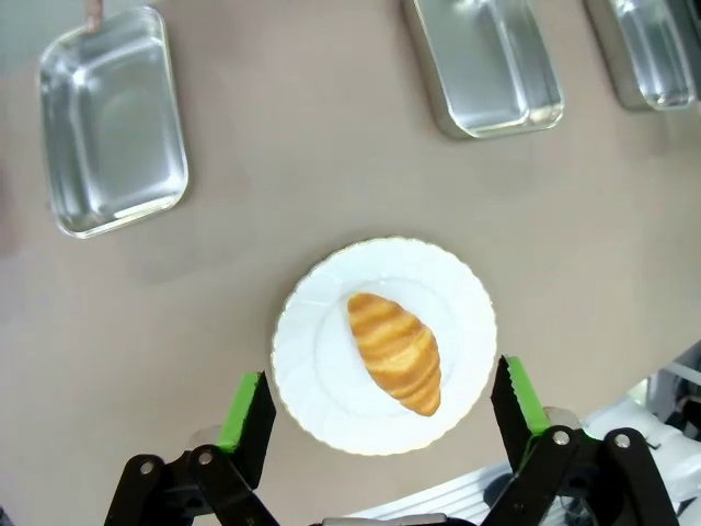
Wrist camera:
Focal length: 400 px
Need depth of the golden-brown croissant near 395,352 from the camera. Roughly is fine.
Maybe 34 cm.
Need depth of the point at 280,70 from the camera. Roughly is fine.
Maybe 33 cm.
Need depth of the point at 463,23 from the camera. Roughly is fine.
Maybe 35 cm.
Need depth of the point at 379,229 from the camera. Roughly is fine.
Maybe 37 cm.
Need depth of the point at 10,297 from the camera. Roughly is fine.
Maybe 31 cm.
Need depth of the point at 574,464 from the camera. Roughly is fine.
Maybe 8 cm.
